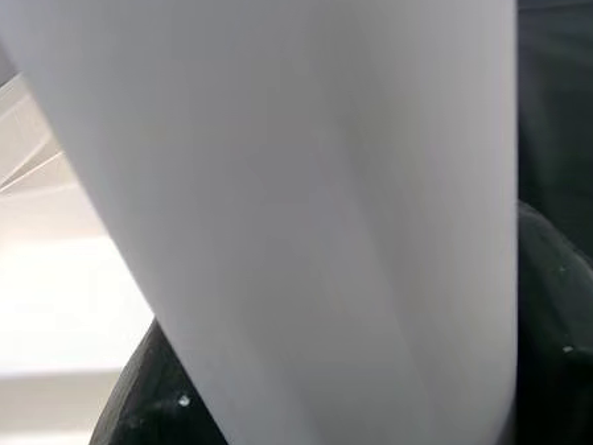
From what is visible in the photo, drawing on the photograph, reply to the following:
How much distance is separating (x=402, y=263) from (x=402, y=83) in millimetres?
19

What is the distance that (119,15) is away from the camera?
0.04 meters

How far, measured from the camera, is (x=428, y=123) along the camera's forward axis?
51mm

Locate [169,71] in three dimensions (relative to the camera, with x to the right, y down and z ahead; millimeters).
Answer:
(-11, -13, 46)

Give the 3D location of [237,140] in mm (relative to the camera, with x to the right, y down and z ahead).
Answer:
(-5, -8, 49)

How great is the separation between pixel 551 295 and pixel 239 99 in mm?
40

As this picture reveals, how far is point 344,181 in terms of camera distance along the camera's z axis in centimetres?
5.1

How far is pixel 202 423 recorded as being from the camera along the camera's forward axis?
0.199ft

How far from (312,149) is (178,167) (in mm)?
13

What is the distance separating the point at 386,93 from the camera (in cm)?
4.8

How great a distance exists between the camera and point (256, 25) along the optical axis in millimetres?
44

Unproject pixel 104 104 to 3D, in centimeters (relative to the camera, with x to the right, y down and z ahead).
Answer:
(-1.8, -1.1, 5.0)

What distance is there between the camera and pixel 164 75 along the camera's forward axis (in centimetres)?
4.7

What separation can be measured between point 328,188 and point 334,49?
13mm

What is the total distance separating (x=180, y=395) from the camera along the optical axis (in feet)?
0.20

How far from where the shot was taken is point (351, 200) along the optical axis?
0.172 ft
